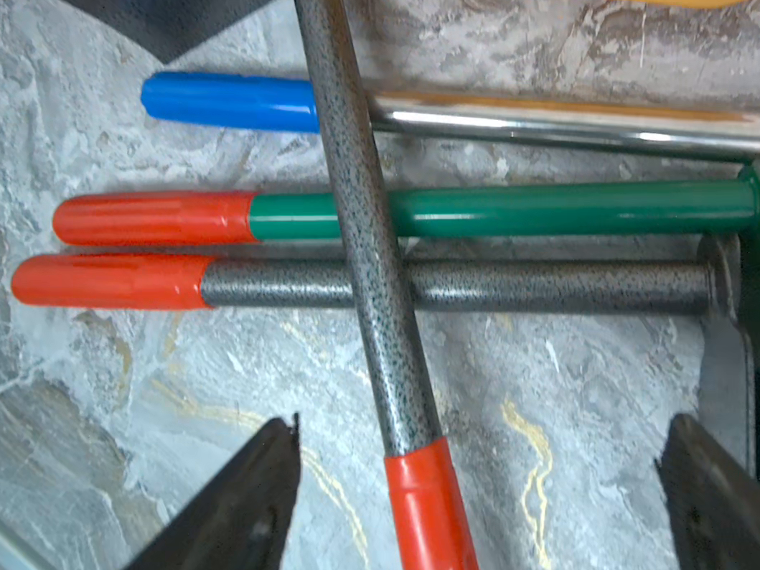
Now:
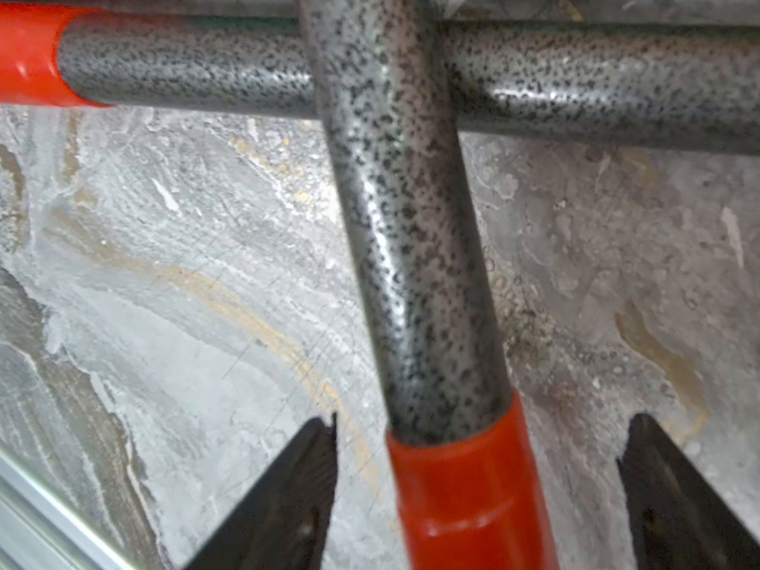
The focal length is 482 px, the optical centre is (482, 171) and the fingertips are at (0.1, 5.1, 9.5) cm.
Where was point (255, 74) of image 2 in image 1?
[315, 289]
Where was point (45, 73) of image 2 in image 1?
[192, 292]
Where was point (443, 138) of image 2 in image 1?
[408, 314]
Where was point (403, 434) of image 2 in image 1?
[394, 449]
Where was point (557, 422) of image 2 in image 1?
[475, 480]
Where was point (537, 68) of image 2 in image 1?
[448, 281]
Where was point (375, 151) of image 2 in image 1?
[382, 322]
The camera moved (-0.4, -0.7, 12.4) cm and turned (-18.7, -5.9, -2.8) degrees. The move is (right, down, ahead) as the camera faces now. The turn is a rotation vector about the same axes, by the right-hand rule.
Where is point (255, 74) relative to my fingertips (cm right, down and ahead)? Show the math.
Match in image 1: (315, 289)
Lens distortion: small
Without the rotation = (315, 289) rotated by (18.7, 5.9, 2.8) degrees = (371, 121)
Shift in x = 371 - 255 = 116 px
Pixels from centre = 371 - 482 = -111 px
Depth = (focal length × move right - pixels from centre × move ahead) / shift = (482 × (-0.4) - (-111) × 12.4) / 116 = (-192.8 - (-1376.4)) / 116 = 1183.6 / 116 = 10.2 cm
Right of the camera ≈ -4.8 cm
Down from the camera ≈ -1.9 cm
From the fingertips = (right, down, depth) - fingertips = (-4.8, -1.9, 10.2) - (0.1, 5.1, 9.5) = (-4.9, -7.0, 0.7) cm
Would closing now pinch that exact spot? no
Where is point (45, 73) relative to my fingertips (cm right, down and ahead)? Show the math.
Match in image 1: (192, 292)
Lens distortion: small
Without the rotation = (192, 292) rotated by (18.7, 5.9, 2.8) degrees = (260, 118)
Shift in x = 260 - 45 = 215 px
Pixels from centre = 260 - 482 = -222 px
Depth = (focal length × move right - pixels from centre × move ahead) / shift = (482 × (-0.4) - (-222) × 12.4) / 215 = (-192.8 - (-2752.8)) / 215 = 2560 / 215 = 11.9 cm
Right of the camera ≈ -10.8 cm
Down from the camera ≈ -2.2 cm
From the fingertips = (right, down, depth) - fingertips = (-10.8, -2.2, 11.9) - (0.1, 5.1, 9.5) = (-10.9, -7.3, 2.4) cm
Would closing now pinch that exact spot? no
